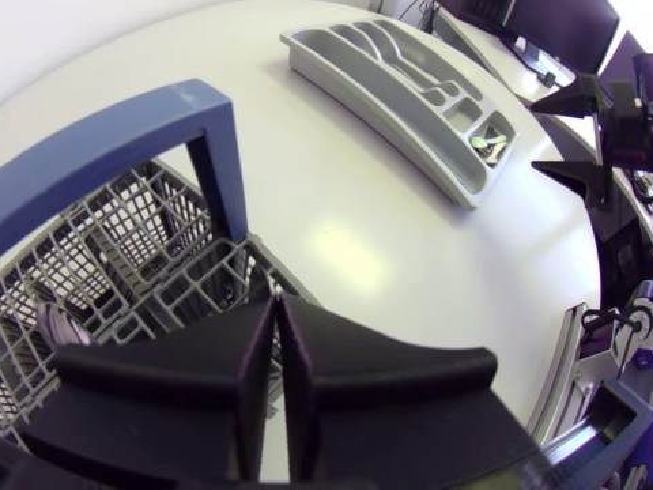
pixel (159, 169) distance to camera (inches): 6
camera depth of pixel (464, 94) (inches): 17
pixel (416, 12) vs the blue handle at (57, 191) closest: blue handle at (57, 191)
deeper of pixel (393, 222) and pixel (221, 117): pixel (393, 222)
